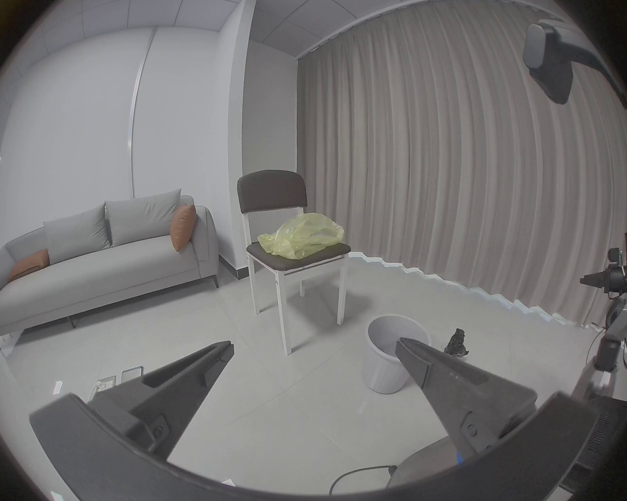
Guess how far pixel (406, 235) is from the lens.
approx. 1596mm
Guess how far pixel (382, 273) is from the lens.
approx. 1531mm
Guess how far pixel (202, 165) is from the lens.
approx. 1544mm
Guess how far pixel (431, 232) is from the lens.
approx. 1382mm
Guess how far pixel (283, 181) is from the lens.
approx. 913mm
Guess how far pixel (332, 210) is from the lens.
approx. 2153mm
